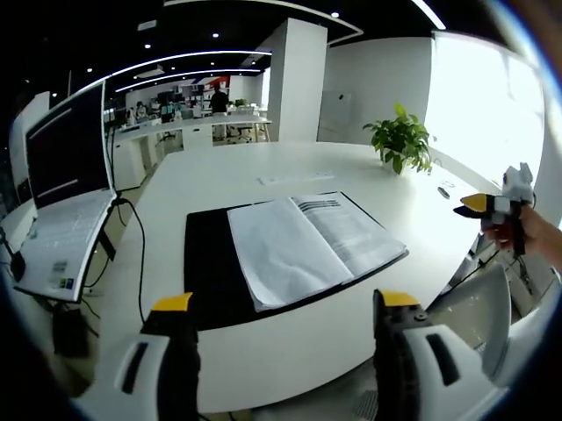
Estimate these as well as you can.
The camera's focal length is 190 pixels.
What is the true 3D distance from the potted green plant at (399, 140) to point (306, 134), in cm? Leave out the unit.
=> 253.8
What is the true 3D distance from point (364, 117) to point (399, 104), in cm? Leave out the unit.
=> 226.4
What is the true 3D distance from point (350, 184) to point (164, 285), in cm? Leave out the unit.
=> 68.3
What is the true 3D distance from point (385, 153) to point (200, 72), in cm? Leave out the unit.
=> 704.8
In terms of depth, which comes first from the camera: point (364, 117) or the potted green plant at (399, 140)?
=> potted green plant at (399, 140)
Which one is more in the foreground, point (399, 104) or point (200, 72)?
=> point (399, 104)
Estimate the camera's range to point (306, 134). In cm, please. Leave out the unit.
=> 306.5
